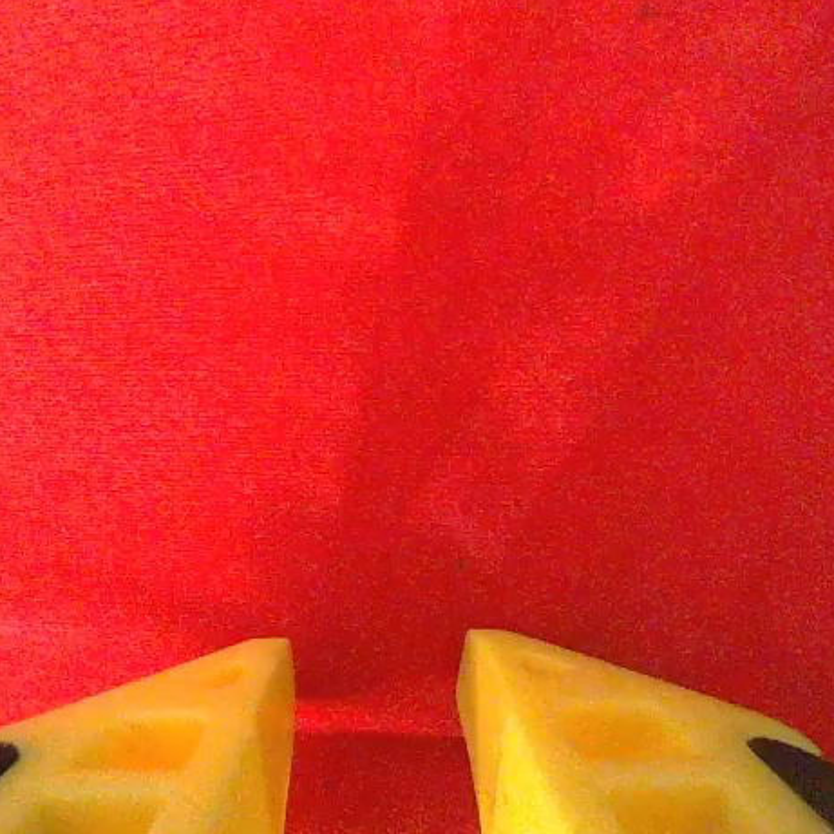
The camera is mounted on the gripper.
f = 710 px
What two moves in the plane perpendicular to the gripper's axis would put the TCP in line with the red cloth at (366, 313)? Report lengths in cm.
left: 0.2 centimetres, then up: 4.5 centimetres
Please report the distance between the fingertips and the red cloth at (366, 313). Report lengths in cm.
4.7 centimetres
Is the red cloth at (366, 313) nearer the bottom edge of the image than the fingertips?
no
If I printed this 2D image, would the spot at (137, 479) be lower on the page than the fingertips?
no
